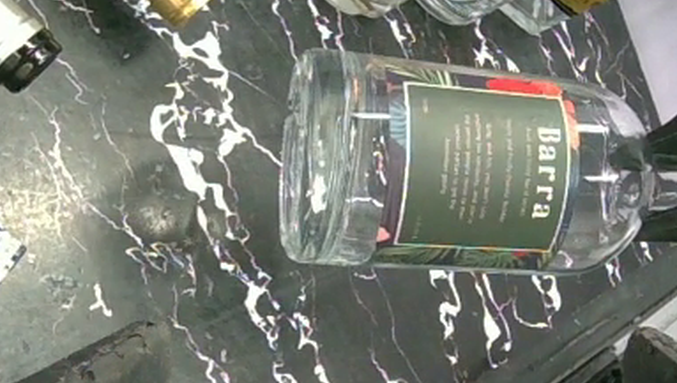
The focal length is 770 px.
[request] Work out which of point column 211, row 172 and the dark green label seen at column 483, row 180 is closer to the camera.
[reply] dark green label seen at column 483, row 180
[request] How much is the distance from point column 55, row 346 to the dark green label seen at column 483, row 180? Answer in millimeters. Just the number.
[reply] 198
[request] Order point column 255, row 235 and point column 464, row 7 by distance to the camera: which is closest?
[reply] point column 255, row 235
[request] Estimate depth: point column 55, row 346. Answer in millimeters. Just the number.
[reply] 339
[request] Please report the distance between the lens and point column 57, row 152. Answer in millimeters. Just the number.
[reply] 364
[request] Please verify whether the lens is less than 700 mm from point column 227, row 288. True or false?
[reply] True.
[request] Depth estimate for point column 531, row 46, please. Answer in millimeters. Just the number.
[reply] 634
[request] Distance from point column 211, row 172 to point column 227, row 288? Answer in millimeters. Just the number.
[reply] 62
